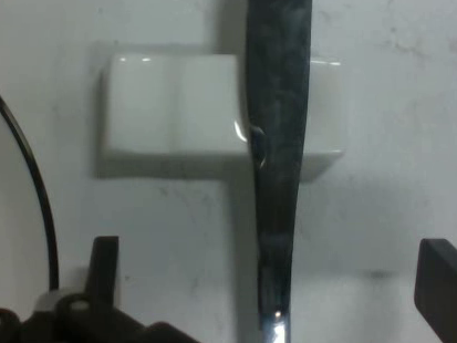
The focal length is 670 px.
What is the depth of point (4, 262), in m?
0.199
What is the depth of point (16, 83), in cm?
20.9
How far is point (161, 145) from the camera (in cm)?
19.3
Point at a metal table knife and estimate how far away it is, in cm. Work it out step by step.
Location: (278, 41)
Opposite edges: (248, 114), (306, 116)
Apparent size = √((306 − 248)² + (116 − 114)²) = 58 px
Physical size ≈ 1.6 cm
Depth = focal length × physical size / apparent size = 670 × 1.6 / 58 = 18.5 cm
